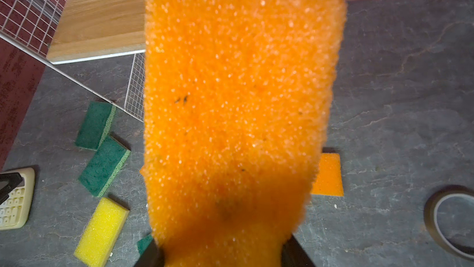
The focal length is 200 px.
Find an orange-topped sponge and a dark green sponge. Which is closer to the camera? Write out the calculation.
Orange-topped sponge: pixel (244, 35), depth ≈ 6.1 cm
Dark green sponge: pixel (101, 111), depth ≈ 50.1 cm
Depths: 6.1 < 50.1
Closer: orange-topped sponge
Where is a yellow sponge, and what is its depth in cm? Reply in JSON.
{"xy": [103, 229], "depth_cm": 40.5}
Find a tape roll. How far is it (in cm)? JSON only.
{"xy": [429, 211], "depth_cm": 30.9}
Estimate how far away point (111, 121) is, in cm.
50.8
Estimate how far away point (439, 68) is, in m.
0.38
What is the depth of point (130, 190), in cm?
44.1
